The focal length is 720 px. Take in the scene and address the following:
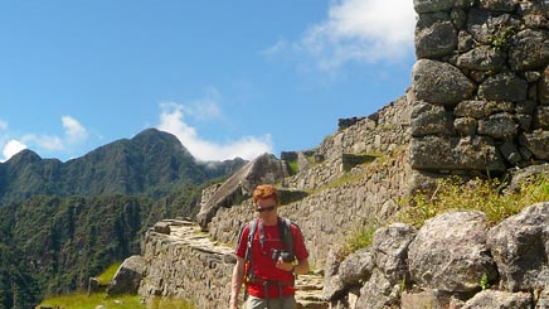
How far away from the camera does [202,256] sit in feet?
49.0

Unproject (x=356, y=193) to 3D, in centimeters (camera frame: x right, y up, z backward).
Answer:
(147, -70, -1281)

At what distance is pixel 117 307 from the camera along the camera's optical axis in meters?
18.0

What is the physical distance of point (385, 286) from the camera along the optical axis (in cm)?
457

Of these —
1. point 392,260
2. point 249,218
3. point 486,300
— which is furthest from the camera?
point 249,218

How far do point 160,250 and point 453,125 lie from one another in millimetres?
14024

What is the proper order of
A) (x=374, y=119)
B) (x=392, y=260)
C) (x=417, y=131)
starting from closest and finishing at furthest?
(x=392, y=260) < (x=417, y=131) < (x=374, y=119)

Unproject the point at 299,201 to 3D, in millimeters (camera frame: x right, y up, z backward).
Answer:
(568, -1072, -16531)

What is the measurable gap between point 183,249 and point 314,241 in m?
3.60

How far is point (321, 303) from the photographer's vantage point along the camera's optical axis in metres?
9.55

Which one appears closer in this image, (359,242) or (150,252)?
(359,242)

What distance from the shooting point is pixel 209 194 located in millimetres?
26731

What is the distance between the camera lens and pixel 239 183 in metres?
23.5

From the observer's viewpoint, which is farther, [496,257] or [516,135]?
[516,135]

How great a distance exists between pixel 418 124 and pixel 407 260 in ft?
7.57

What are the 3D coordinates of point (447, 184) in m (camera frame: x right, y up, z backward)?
(1.52, -0.27, -6.28)

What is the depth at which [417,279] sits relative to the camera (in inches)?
166

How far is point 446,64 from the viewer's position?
643 centimetres

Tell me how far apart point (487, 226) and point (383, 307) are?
98 cm

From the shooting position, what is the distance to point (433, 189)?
20.8ft

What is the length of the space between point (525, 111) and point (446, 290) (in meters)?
2.93

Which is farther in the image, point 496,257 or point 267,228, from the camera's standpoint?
point 267,228

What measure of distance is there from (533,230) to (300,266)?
8.37ft
